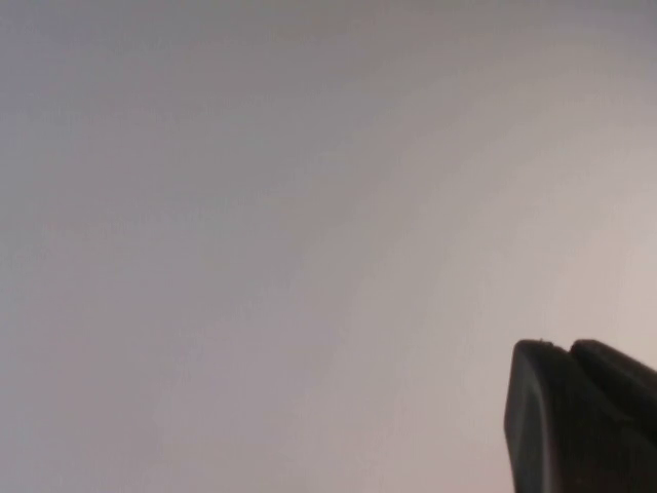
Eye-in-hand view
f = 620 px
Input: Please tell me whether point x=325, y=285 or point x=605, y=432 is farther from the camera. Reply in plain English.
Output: Point x=325, y=285 is more distant.
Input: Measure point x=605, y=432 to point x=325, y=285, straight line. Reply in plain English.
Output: Roughly 14.1 inches in a straight line.
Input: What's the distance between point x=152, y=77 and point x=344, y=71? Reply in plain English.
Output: It's about 5.2 inches.
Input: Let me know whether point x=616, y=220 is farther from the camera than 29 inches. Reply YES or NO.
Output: NO.
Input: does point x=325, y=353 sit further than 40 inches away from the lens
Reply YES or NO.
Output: NO.
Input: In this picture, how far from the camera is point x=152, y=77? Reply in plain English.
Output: It's roughly 16.3 inches from the lens.
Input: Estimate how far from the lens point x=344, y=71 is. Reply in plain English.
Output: Looks like 17.5 inches.
